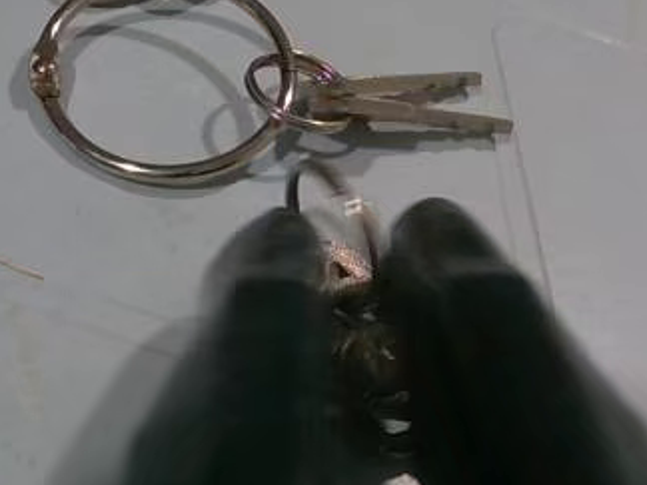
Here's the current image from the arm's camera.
Input: Find the depth of the spot at pixel (x=460, y=124). (in centimetres) Tell me briefly.
Output: It's about 14.4 cm away.
Input: What's the depth to the spot at pixel (x=160, y=86), in centimetres? Tell me briefly.
Output: I'd estimate 13.3 cm.
Input: Would you say the spot at pixel (x=54, y=294) sits under 30 cm away from the camera? (yes/no)
Output: yes
Input: Not the pixel distance, the real one: how far is the spot at pixel (x=460, y=124) from the spot at pixel (x=86, y=448), in centimetres? Tell me briefly.
Output: approx 8.3 cm
Input: distance from camera to the spot at pixel (x=86, y=448), in centimetres? Tell me briefly.
Output: Depth: 9.5 cm.
Input: Of the spot at pixel (x=108, y=348) and the spot at pixel (x=62, y=108), which has the smaller depth? Tell me briefly.
Output: Going with the spot at pixel (x=108, y=348).
